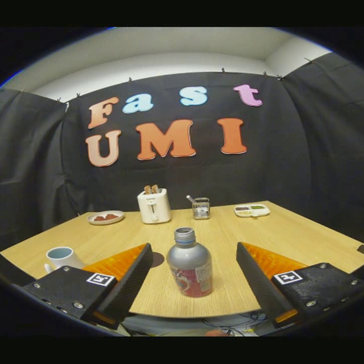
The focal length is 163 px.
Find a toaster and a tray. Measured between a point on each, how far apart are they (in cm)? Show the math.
Toaster: at (154, 206), depth ≈ 69.1 cm
Tray: at (252, 210), depth ≈ 70.5 cm
Gap in the image plane ≈ 43.9 cm
Depth gap = 70.5 − 69.1 = 1.4 cm
Total distance = √(gap in the image plane² + depth gap²) = √(43.9² + 1.4²) = 43.9 cm
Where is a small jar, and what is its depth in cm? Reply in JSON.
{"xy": [201, 207], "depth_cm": 71.4}
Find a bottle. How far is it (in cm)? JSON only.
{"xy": [190, 263], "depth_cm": 21.6}
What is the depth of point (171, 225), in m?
0.69
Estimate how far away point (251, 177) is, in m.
0.92
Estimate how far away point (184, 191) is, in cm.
96.8
